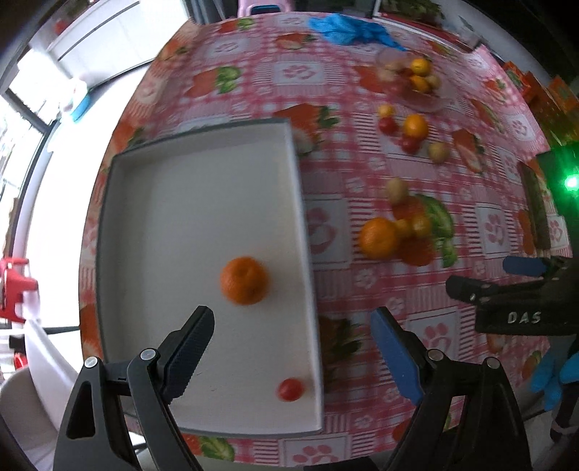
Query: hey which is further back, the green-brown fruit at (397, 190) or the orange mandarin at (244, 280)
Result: The green-brown fruit.
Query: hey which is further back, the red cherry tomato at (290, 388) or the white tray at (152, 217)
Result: The white tray.
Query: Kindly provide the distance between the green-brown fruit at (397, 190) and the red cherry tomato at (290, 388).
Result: About 0.216 m.
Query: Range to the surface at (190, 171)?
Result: About 0.225 m.
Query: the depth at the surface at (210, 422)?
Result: About 0.166 m.
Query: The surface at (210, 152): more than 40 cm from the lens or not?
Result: No.
